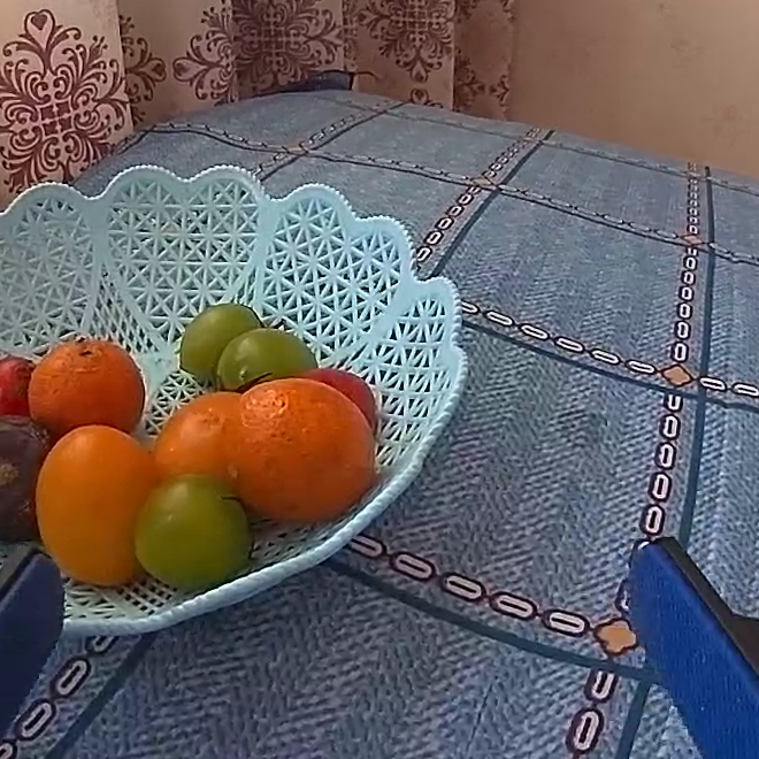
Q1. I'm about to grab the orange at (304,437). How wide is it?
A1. 1.3 inches

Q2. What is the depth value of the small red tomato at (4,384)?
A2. 8.9 inches

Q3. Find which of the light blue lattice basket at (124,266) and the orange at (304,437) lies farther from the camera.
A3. the light blue lattice basket

